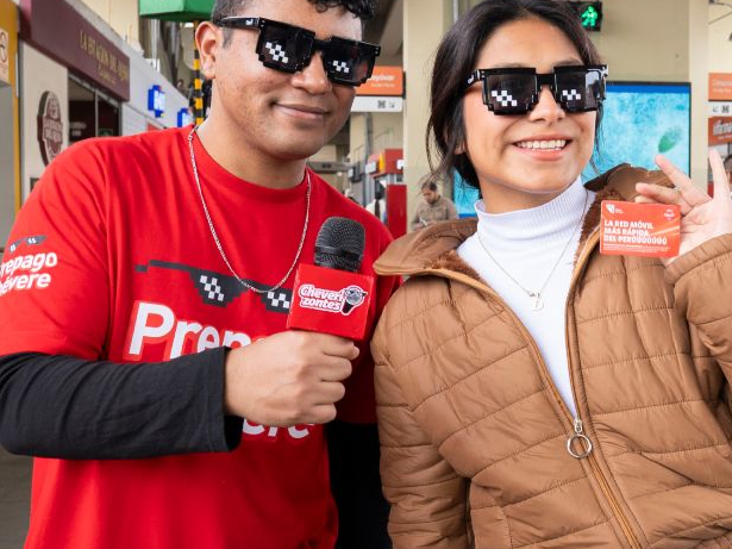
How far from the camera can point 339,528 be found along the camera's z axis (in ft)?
6.09

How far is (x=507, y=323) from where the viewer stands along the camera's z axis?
5.00 feet

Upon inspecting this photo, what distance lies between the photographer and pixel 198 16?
6.92 metres

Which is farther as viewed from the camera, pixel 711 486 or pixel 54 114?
pixel 54 114

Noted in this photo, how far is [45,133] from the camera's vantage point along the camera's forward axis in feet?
37.4

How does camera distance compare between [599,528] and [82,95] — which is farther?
[82,95]

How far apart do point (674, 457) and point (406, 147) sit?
13988mm

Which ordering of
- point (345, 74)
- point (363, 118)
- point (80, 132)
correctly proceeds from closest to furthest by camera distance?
point (345, 74) → point (80, 132) → point (363, 118)

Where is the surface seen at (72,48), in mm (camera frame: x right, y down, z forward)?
(-4019, -3091, 12189)

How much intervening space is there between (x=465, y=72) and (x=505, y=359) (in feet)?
1.82

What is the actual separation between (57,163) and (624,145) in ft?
31.7

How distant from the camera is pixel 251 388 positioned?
122cm

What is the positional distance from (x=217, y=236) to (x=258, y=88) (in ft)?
0.89

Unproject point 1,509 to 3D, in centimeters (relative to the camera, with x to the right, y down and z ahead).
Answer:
(-200, 129, 490)

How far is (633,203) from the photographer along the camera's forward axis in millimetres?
1361

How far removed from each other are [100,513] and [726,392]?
101 cm

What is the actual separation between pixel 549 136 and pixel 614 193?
0.50 feet

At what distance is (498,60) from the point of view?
5.43 ft

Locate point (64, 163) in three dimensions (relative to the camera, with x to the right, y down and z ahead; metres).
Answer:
(-0.51, -0.19, 1.52)

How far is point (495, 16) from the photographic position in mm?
1690

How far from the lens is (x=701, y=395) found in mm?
1430

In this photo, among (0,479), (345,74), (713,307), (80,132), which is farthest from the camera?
(80,132)

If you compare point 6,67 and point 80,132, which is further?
point 80,132
